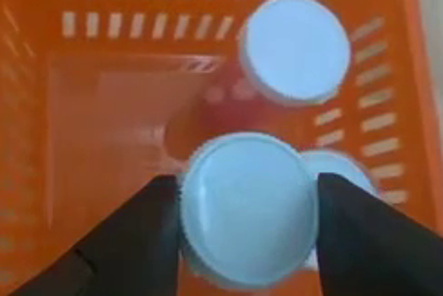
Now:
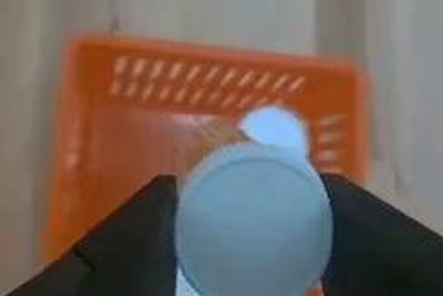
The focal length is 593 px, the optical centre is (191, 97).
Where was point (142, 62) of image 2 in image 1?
out of view
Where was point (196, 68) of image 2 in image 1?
out of view
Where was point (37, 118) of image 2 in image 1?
out of view
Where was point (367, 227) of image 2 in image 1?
on the gripper
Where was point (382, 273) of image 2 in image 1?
on the gripper
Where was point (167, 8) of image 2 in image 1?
out of view
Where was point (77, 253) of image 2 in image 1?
on the gripper
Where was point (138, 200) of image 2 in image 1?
on the gripper
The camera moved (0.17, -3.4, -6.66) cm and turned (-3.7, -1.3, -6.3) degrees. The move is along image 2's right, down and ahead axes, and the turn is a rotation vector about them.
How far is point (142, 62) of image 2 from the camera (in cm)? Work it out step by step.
Same point in image 1: out of view, so can't triangulate
Estimated depth ≈ 22.0 cm
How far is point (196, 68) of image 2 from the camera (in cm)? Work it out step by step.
Same point in image 1: out of view, so can't triangulate
Estimated depth ≈ 22.4 cm
